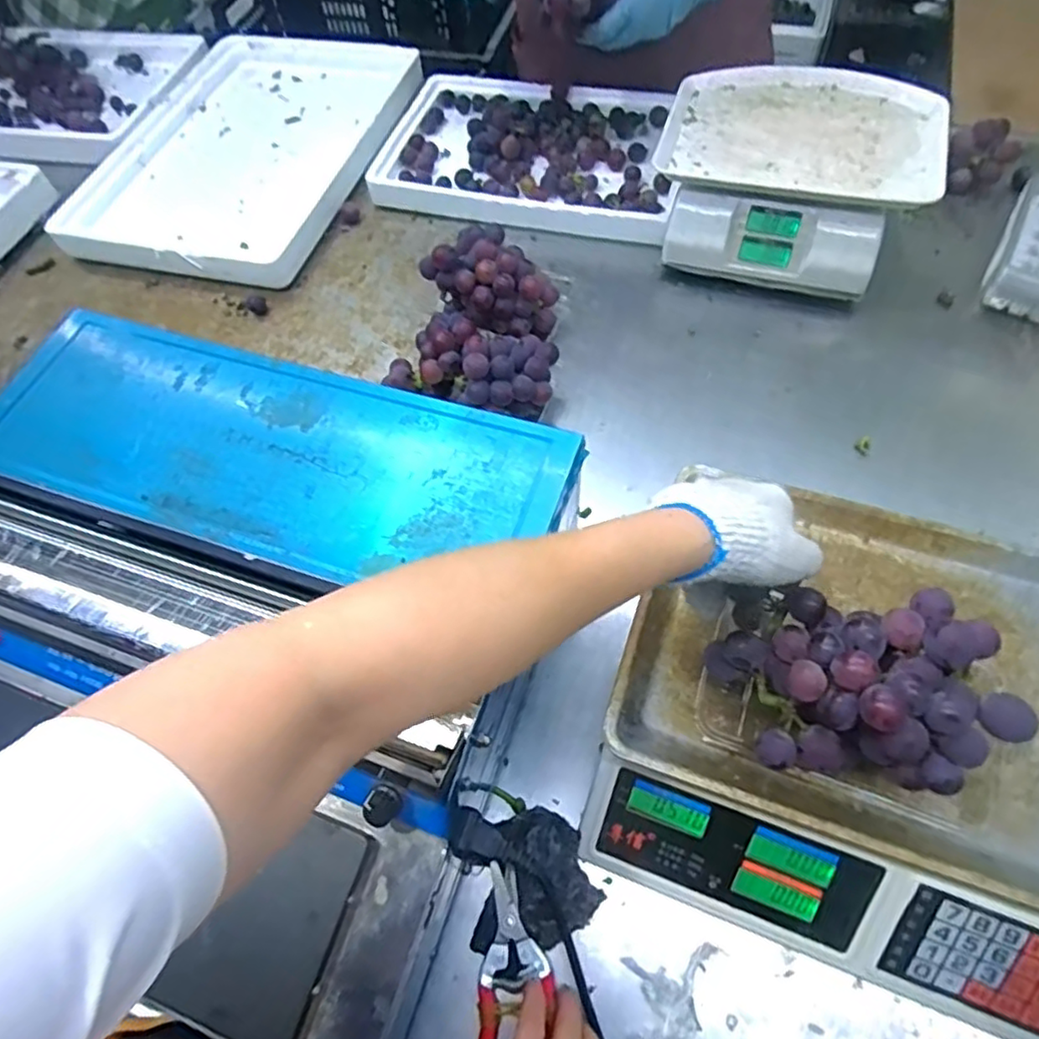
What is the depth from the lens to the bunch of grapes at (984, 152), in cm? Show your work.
Opposite edges: (984, 119), (984, 192)
Physical size across the view ≈ 9.3 cm
Size in pixels = 192 - 119 = 73 px
Focal length ≈ 660 px
Distance = focal length * physical size / size in pixels = 660 * 9.3 / 73 = 84.1 cm
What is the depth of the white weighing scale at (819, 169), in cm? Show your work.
Opposite edges: (652, 163), (947, 163)
Physical size across the view ≈ 36.0 cm
Size in pixels = 947 - 652 = 295 px
Distance = focal length * physical size / size in pixels = 660 * 36.0 / 295 = 80.5 cm
